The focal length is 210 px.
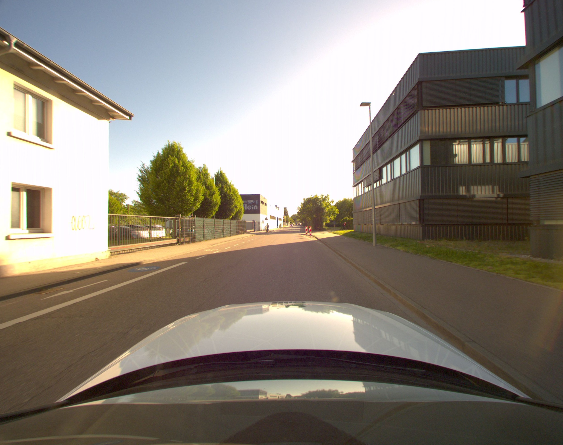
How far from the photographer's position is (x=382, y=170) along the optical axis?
19114 mm

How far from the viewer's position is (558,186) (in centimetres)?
586

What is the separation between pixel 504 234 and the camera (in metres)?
12.4

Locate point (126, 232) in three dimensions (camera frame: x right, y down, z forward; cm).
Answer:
(-833, 56, 1106)

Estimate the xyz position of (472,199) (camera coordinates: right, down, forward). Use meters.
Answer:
(11.01, -1.29, 12.43)

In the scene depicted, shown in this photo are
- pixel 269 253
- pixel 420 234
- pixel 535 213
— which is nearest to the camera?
pixel 535 213

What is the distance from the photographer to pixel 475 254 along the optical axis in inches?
295

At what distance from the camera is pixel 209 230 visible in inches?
799

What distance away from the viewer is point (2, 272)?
5988 millimetres

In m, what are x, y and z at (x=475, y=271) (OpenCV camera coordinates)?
(5.25, 1.38, 5.81)

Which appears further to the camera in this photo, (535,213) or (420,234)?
(420,234)

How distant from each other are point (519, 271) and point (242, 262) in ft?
27.6

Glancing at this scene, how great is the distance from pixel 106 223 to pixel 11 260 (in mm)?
3245

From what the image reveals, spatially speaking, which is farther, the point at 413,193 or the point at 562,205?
the point at 413,193

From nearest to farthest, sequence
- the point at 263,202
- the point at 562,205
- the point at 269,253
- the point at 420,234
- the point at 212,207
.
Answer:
the point at 562,205 < the point at 269,253 < the point at 420,234 < the point at 212,207 < the point at 263,202

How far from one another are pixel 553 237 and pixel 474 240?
21.4 feet

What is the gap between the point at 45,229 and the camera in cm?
729

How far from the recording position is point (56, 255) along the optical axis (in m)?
7.40

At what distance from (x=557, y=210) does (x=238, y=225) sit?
2792 centimetres

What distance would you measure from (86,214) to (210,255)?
5235 mm

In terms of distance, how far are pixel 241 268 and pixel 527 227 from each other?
948cm

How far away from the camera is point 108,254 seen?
30.7 ft

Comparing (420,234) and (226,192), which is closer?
(420,234)
